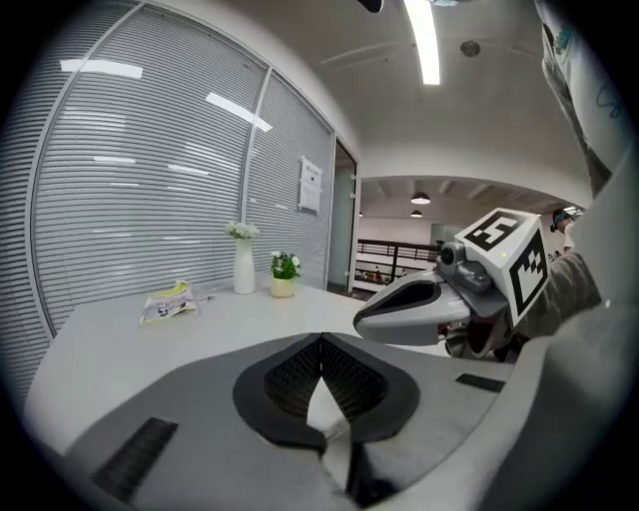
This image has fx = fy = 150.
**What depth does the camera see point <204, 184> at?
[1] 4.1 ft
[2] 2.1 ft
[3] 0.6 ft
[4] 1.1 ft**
2

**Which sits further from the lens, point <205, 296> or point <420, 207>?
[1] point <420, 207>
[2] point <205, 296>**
1

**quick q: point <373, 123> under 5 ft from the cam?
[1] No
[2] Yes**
1

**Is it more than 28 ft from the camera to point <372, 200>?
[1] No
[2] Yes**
1

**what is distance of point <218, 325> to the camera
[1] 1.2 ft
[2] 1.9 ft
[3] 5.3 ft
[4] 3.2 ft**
1

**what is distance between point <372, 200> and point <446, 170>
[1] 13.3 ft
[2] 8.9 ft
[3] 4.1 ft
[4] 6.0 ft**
2

